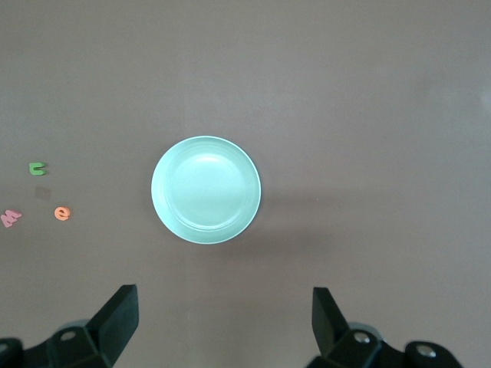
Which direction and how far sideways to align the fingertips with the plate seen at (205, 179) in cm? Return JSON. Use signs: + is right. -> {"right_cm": -6.4}
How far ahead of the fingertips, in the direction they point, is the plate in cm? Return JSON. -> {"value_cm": 40.0}
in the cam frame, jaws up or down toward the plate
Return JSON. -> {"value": "up"}
